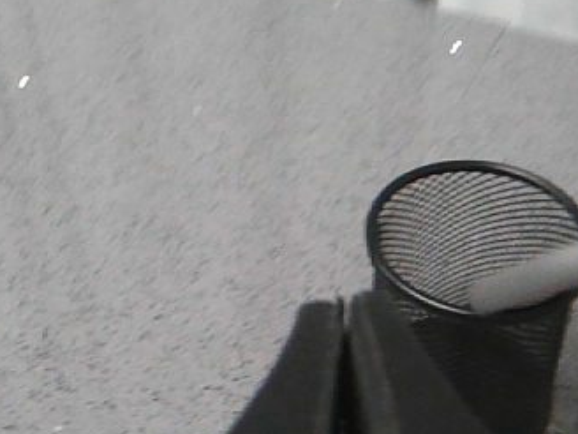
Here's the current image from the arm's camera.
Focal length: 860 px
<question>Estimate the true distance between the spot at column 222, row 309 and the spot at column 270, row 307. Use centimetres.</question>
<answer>2.3</answer>
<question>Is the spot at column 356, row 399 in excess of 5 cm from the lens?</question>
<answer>yes</answer>
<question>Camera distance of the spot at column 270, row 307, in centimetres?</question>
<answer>43.7</answer>
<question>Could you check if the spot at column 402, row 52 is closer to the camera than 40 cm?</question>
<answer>no</answer>
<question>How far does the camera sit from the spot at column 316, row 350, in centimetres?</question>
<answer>9.8</answer>
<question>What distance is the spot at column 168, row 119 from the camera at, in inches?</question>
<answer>22.1</answer>
